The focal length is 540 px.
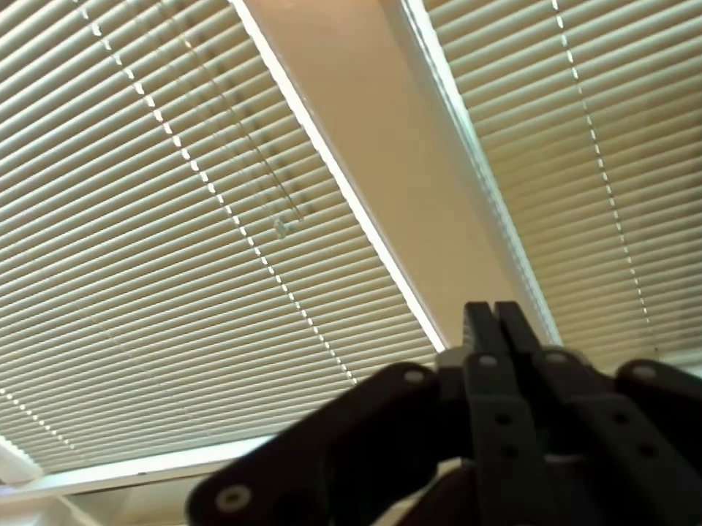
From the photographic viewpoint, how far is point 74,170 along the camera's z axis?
85.4 centimetres

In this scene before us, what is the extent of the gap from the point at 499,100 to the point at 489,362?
0.557 metres

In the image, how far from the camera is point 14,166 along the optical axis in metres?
0.877

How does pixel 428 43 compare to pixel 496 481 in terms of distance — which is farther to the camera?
pixel 428 43

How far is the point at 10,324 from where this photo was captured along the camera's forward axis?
3.683 feet

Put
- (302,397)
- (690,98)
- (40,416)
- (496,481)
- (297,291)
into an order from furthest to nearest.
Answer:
(40,416), (302,397), (297,291), (690,98), (496,481)

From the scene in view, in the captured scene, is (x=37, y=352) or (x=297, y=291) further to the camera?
(x=37, y=352)

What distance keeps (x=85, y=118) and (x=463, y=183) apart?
1.758ft

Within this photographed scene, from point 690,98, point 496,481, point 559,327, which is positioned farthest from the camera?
point 559,327

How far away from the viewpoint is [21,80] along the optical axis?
78.1 cm

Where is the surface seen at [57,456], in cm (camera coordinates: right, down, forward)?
(-73.0, 48.5, 141.7)

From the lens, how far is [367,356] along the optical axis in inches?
36.70

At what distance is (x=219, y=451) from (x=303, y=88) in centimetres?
86.1

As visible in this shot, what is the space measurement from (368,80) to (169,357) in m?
0.702

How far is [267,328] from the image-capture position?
0.955m

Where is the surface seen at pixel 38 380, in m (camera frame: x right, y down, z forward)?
(-0.667, 0.254, 1.220)

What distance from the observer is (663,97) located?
22.29 inches

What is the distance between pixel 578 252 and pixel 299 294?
17.23 inches

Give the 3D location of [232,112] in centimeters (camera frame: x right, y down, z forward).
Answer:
(-15.4, -19.9, 72.6)

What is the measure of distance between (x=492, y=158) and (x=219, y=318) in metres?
0.559

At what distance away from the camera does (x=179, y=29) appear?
67.4 cm

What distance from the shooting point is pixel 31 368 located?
1198 millimetres

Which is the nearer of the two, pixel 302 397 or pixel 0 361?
pixel 302 397
